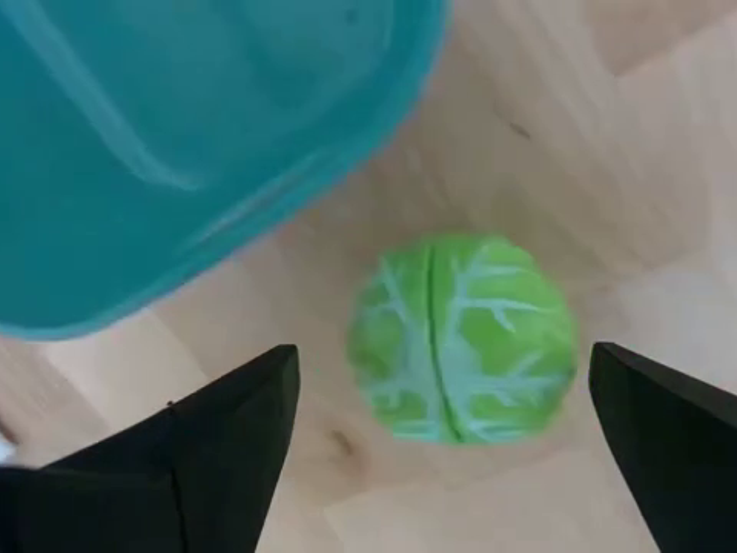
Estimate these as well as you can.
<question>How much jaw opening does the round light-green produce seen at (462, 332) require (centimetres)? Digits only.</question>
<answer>5.2</answer>
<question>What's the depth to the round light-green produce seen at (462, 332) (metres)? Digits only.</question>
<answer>0.104</answer>
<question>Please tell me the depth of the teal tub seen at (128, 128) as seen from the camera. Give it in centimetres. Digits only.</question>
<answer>12.3</answer>
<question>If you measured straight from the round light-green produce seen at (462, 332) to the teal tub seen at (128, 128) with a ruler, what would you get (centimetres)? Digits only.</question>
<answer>9.6</answer>
